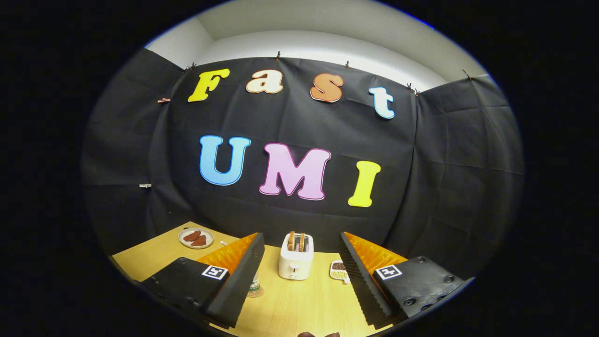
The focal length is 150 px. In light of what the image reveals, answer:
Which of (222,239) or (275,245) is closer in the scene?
(222,239)

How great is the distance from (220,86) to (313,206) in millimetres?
1049

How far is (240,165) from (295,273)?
0.64 m

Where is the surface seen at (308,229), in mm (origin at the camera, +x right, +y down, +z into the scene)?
(26, 342, 792)

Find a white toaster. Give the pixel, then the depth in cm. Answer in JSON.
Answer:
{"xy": [295, 262], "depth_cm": 43.8}

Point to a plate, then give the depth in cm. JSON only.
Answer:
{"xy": [195, 237], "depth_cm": 58.7}

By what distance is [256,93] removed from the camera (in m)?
0.75

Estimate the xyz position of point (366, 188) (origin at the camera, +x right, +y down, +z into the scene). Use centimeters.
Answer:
(34.8, 8.7, 79.8)

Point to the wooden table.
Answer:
(299,304)

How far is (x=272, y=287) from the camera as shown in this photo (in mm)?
386

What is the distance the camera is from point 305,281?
464mm

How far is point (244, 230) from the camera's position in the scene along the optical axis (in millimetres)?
786

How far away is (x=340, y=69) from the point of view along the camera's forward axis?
0.77m

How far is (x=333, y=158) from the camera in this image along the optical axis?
0.78m

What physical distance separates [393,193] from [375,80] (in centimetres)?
88.0

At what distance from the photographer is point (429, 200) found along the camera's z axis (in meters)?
0.66

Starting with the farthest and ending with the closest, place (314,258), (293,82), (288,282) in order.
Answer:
1. (293,82)
2. (314,258)
3. (288,282)

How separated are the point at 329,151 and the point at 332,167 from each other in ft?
0.32

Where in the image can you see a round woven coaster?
(256, 293)

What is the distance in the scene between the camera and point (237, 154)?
76.3 centimetres

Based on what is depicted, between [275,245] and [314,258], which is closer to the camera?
[314,258]
